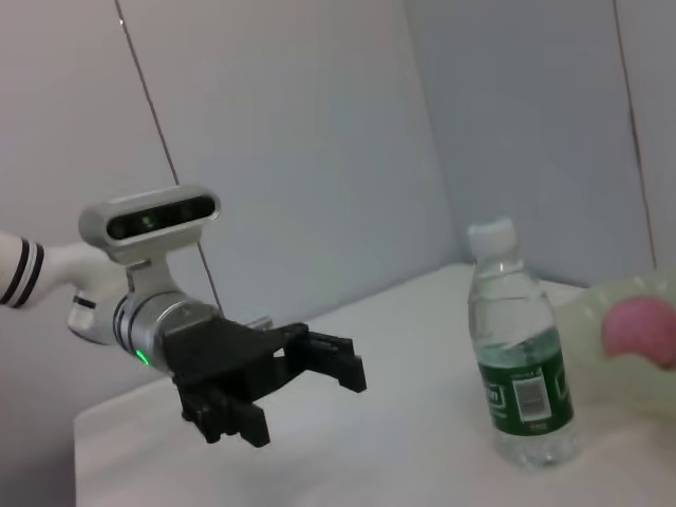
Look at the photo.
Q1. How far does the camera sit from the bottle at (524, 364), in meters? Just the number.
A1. 0.44

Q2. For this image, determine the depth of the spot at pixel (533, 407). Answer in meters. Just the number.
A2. 0.44

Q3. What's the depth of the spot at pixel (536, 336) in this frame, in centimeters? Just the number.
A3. 44

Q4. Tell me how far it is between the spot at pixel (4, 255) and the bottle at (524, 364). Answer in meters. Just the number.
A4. 0.42

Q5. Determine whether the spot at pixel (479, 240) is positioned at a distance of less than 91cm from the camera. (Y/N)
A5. Y.

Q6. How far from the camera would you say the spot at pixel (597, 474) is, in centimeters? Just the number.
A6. 44

